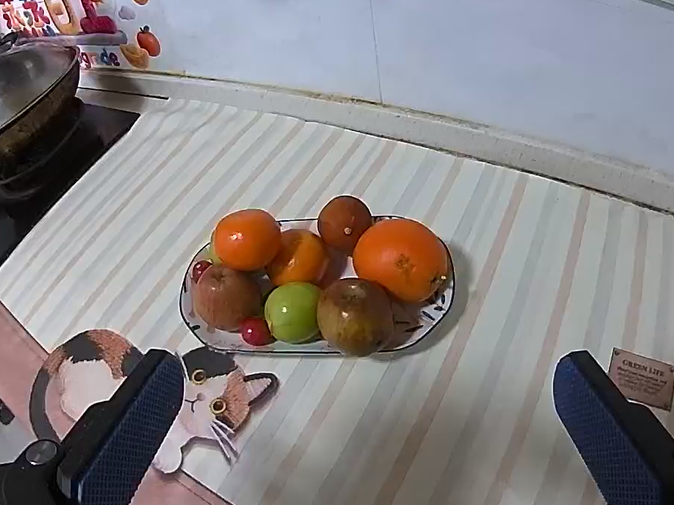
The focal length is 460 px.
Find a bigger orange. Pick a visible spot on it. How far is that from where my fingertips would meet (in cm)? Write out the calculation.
Where the fingertips would meet: at (370, 350), depth ~ 12.9 cm
Bigger orange: at (400, 253), depth ~ 39.6 cm
Ahead = object depth - fingertip depth = 39.6 - 12.9 = 26.7 cm
Right of the fingertips ~ 2.8 cm
Down from the fingertips ~ -1.1 cm
Straight-line distance = sqrt(ahead**2 + right**2 + down**2) = sqrt(26.7**2 + 2.8**2 + (-1.1)**2) = 26.9 cm
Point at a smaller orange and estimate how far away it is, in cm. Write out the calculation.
Pixel: (248, 240)
Opposite edges: (246, 210), (246, 271)
Apparent span = 271 - 210 = 61 px
Physical span ~ 5.5 cm
Depth = focal length * physical span / apparent span = 460 * 5.5 / 61 = 41.5 cm
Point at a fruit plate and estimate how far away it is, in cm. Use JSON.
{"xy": [416, 321], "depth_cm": 42.2}
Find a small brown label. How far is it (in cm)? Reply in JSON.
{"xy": [649, 381], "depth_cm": 35.9}
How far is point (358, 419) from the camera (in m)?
0.378
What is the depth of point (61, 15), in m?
0.754
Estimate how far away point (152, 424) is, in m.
0.095
